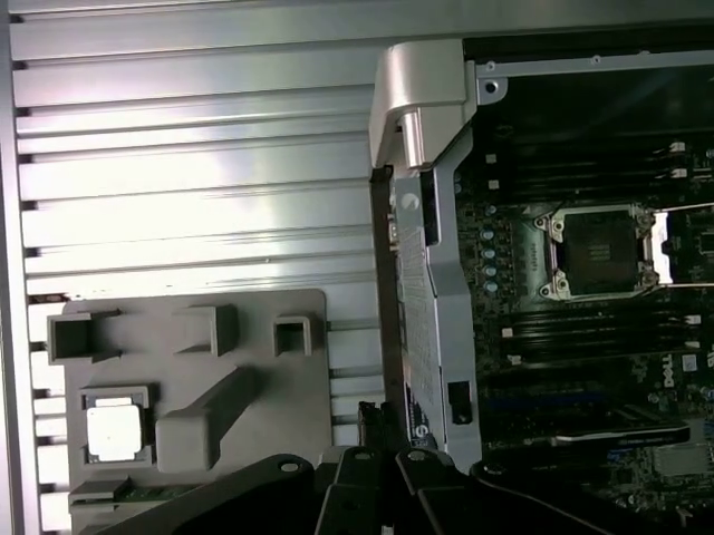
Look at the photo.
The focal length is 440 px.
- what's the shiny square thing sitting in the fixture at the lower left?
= a CPU, by the look of it
- How far do you reckon the spot at pixel (x=365, y=239) is from the spot at pixel (x=234, y=167) in cm?
= 13
- Tell me the distance from the camera to the grey fixture plate @ (x=245, y=323). Use cm.
= 37
- How far is the grey fixture plate @ (x=245, y=323) from the spot @ (x=115, y=429) in cm?
= 13
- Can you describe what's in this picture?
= A wrist-camera view of a gripper over a slatted metal table, with a grey fixture holding parts on the left and an open computer chassis with a Dell motherboard on the right.
- How far is the spot at pixel (x=498, y=266) away from the spot at pixel (x=146, y=360) in cm?
= 30
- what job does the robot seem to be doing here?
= installing a CPU in a motherboard
